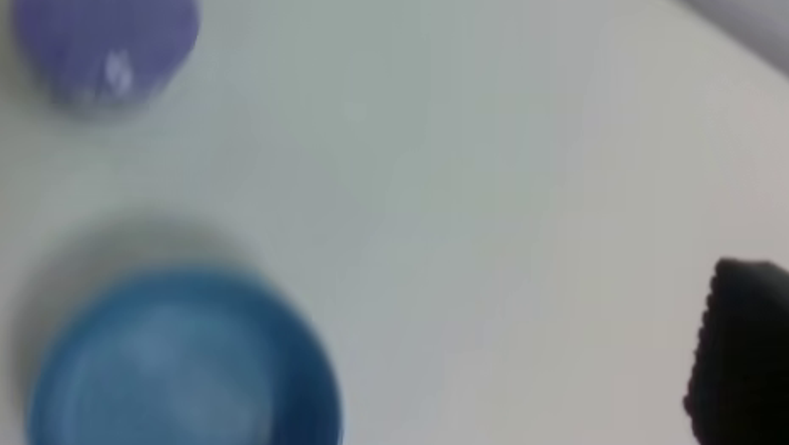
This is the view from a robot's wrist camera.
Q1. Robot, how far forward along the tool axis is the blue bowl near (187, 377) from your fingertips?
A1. about 232 mm

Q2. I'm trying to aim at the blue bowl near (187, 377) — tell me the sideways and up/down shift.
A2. left 30 mm, down 189 mm

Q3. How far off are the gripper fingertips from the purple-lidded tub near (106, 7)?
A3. about 304 mm

